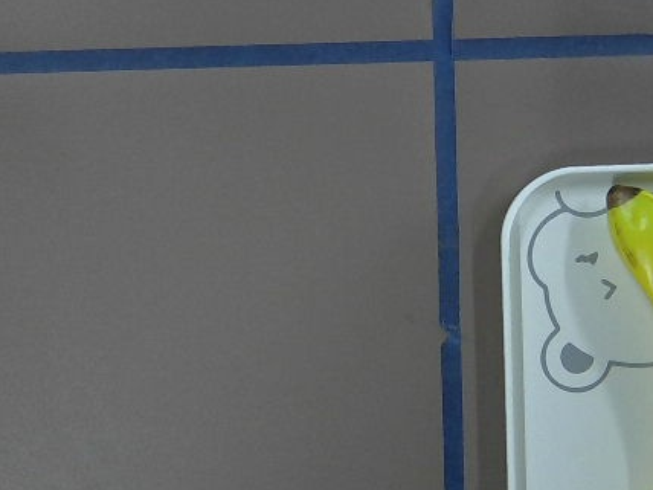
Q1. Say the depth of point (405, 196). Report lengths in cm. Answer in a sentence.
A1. Measured from the camera, point (405, 196) is 33.7 cm away.

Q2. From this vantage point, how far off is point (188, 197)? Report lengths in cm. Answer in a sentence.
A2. Along the camera's viewing axis, point (188, 197) is 34.0 cm out.

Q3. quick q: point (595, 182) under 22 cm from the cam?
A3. No.

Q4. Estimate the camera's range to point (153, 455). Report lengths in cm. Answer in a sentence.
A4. The camera is separated from point (153, 455) by 35.5 cm.

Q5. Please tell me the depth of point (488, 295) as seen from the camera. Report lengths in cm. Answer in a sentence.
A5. The distance from the camera to point (488, 295) is 34.2 cm.

